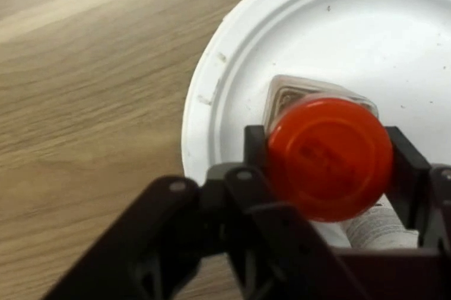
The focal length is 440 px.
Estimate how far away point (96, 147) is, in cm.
26.9
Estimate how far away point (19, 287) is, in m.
0.29
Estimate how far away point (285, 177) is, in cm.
14.8
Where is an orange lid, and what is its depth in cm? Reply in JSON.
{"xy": [329, 143], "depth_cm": 14.6}
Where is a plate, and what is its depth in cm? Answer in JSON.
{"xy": [387, 18], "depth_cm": 24.7}
